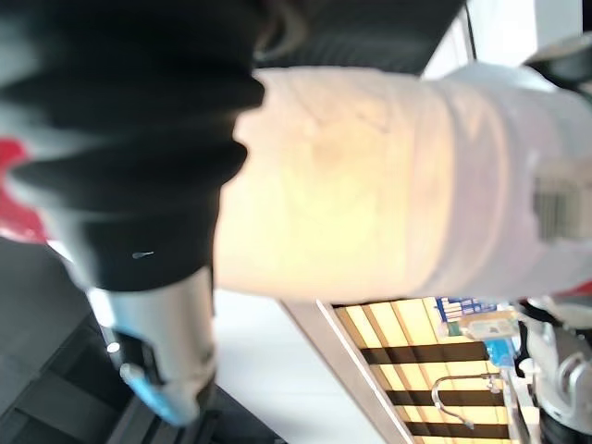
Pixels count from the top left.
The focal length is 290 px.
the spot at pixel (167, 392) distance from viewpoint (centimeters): 9
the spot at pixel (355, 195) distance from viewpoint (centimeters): 9
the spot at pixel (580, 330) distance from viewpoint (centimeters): 19
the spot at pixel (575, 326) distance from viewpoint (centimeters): 19
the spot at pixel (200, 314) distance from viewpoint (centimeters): 8
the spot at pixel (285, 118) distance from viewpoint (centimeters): 9
